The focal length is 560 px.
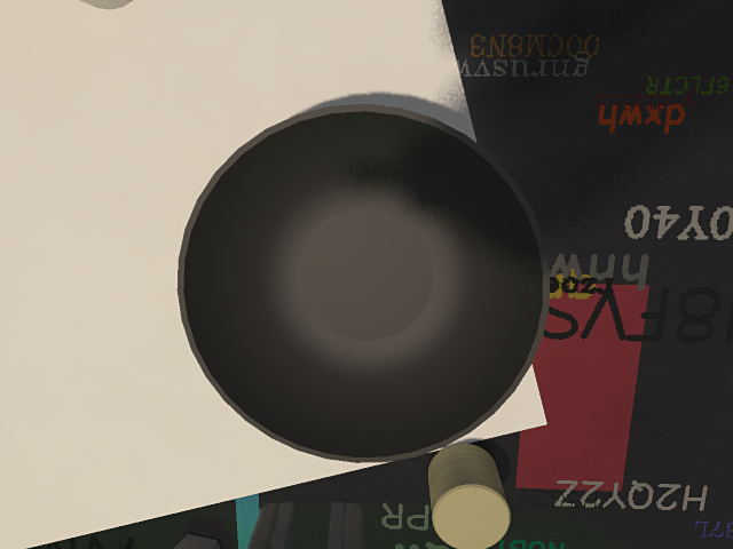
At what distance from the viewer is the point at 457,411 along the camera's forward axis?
0.280 m

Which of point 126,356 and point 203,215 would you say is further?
point 126,356

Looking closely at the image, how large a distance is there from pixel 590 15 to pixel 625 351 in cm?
17.5

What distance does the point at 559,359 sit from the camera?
0.309 meters

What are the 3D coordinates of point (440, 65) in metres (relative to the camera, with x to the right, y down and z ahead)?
(0.036, -0.102, 0.273)

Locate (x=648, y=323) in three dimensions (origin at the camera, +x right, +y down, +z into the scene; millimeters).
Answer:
(153, 26, 301)

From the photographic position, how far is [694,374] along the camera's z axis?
0.307 meters

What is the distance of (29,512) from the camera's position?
350 mm

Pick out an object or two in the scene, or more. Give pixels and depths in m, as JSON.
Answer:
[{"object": "cylinder", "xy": [467, 498], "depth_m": 0.285}, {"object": "bowl", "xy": [363, 283], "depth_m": 0.298}]

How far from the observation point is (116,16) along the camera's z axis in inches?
10.82

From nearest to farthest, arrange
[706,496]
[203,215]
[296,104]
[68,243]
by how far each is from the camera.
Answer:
[203,215]
[296,104]
[68,243]
[706,496]

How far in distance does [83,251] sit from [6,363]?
0.284ft

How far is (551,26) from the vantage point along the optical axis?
26.8cm

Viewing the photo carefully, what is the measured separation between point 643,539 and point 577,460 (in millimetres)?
68

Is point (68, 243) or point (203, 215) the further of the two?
point (68, 243)

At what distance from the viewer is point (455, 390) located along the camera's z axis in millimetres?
287

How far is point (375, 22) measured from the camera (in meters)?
0.270

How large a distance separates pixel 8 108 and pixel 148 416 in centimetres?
18.4
